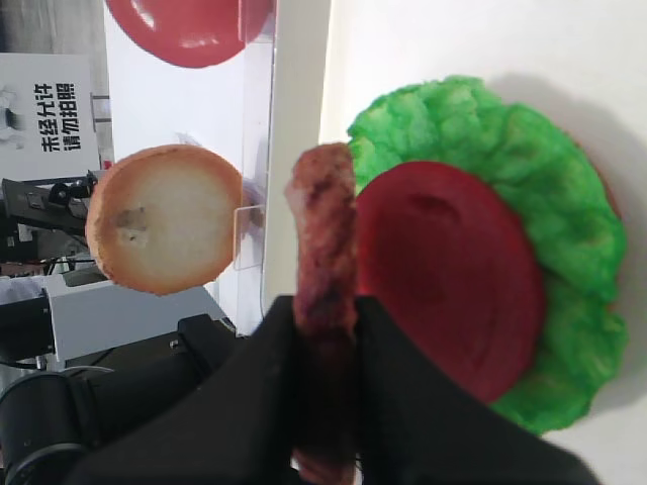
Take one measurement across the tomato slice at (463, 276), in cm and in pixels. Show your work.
Physical size ≈ 7.4 cm
Edges: (366, 189), (536, 342)
Apparent size = √((536 − 366)² + (342 − 189)²) = 229 px
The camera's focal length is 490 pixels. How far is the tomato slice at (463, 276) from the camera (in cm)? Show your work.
Distance = focal length × physical size ÷ apparent size = 490 × 7.4 ÷ 229 = 15.8 cm
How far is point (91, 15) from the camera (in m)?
4.451
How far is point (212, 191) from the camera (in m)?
0.303
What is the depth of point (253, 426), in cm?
6.5
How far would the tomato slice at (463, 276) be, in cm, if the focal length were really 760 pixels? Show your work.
Distance = focal length × physical size ÷ apparent size = 760 × 7.4 ÷ 229 = 24.6 cm
